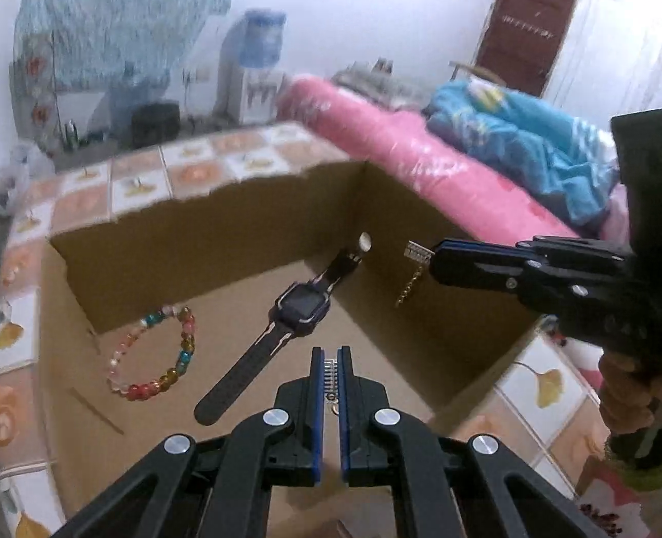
From the viewpoint of this photo, the point at 290,131 is 58.5 centimetres away.
The distance of the point at 455,66 from the point at 290,131 is about 182.8 centimetres.
The estimated depth of the point at 159,243 from the camera is 21.7 centimetres.
Relative to the camera, the point at 518,154 sits at a depth of 56.9 centimetres.
